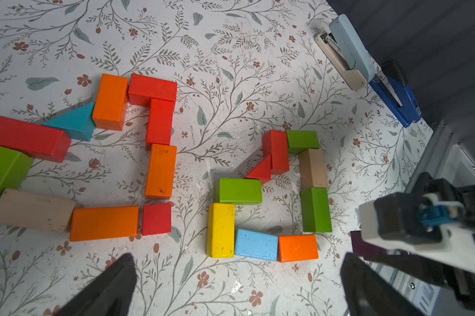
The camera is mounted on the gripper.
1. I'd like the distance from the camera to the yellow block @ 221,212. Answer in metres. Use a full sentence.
The range from the camera to the yellow block @ 221,212 is 0.261 m.
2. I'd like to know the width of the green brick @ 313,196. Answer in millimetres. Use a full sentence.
To fit around the green brick @ 313,196, the fingers should spread 41 mm.
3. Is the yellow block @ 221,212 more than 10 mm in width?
Yep
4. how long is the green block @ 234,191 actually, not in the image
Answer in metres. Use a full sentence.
End to end, the green block @ 234,191 spans about 0.064 m.
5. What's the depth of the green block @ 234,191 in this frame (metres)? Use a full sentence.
Measured from the camera, the green block @ 234,191 is 0.274 m away.
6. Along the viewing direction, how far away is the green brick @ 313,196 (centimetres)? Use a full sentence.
Relative to the camera, the green brick @ 313,196 sits at a depth of 31.8 cm.
